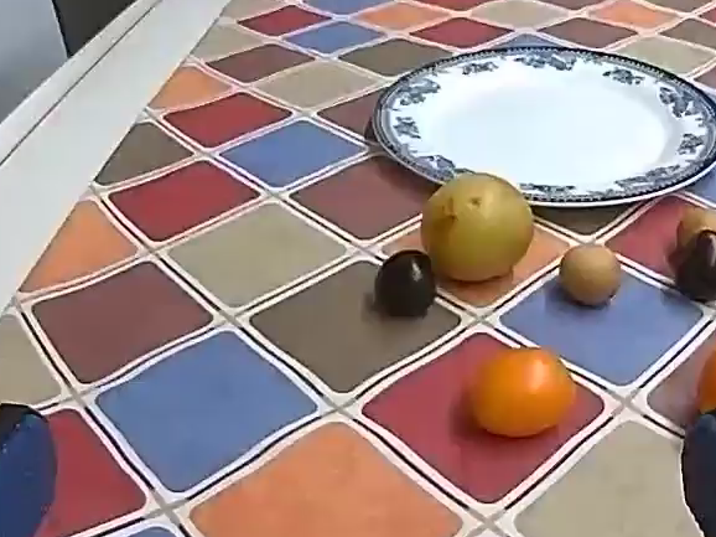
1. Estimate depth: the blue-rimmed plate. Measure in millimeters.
~455 millimeters
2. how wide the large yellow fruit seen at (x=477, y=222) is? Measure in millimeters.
~48 millimeters
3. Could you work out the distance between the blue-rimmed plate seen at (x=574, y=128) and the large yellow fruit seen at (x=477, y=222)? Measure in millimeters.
~173 millimeters
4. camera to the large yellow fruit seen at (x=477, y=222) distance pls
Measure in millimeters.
~311 millimeters
